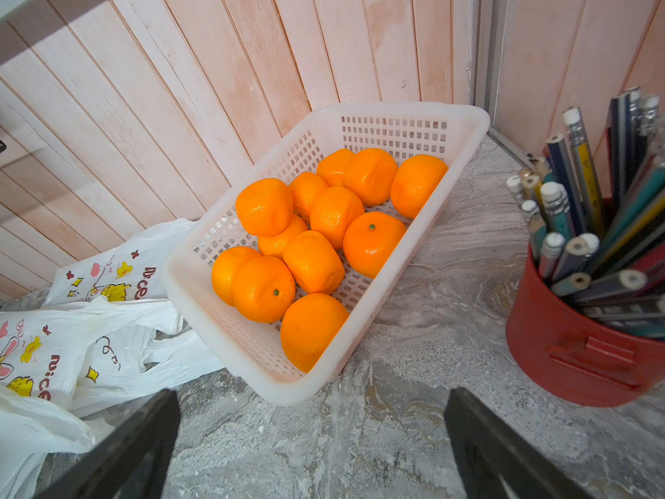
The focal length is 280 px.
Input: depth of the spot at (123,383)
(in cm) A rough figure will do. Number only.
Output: 36
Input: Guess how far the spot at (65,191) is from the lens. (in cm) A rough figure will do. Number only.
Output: 51
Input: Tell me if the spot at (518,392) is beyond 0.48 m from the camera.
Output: No.
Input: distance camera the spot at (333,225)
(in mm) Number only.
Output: 342
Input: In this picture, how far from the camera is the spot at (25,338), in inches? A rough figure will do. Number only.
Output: 17
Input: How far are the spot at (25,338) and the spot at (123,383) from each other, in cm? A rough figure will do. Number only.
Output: 24
